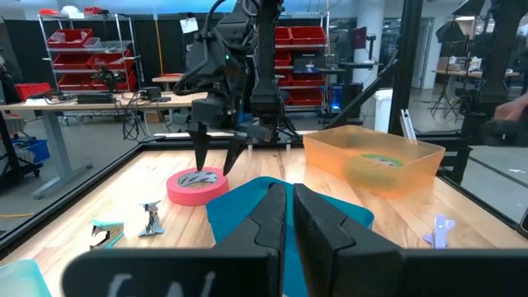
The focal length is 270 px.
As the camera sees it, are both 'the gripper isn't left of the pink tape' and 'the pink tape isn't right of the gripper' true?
Yes.
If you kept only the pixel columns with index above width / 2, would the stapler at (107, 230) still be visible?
No.
